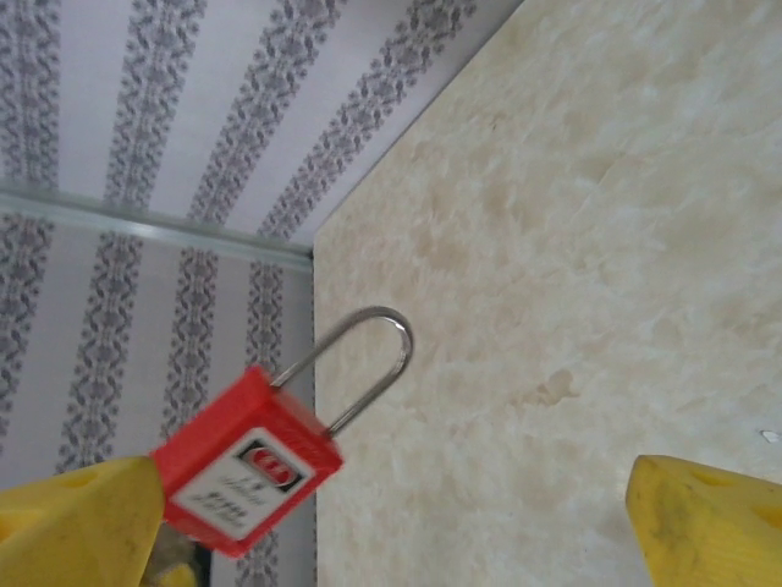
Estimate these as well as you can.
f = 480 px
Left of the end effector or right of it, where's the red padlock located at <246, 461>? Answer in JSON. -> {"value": "left"}
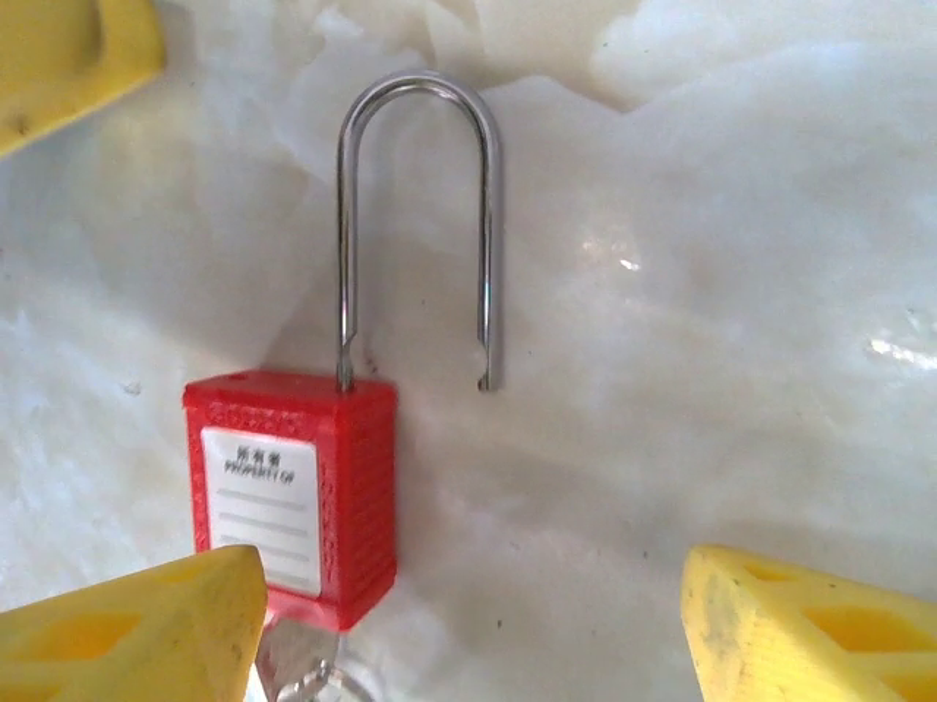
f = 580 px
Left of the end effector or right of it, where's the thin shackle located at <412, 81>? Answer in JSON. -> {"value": "left"}
